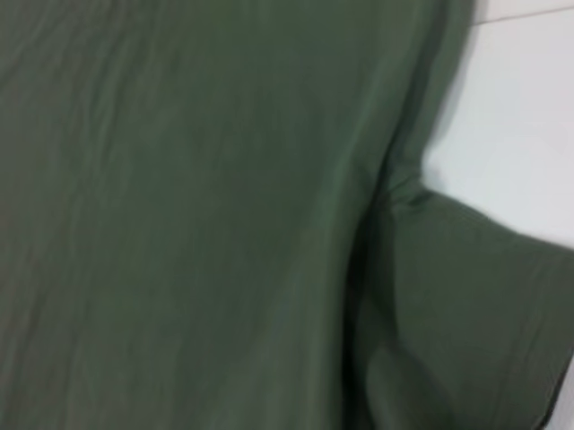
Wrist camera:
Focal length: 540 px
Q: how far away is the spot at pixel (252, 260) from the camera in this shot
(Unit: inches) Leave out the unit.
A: 11.0
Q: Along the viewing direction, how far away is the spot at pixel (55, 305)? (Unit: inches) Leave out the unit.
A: 12.7
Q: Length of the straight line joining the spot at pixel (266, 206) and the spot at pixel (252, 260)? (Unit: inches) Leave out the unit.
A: 1.2
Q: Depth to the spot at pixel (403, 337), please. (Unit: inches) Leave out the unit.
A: 9.1
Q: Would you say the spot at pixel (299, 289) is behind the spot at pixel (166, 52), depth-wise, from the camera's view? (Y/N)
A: N
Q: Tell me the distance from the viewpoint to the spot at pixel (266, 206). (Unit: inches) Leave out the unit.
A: 11.4
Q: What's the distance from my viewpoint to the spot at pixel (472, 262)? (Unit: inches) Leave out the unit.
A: 9.1
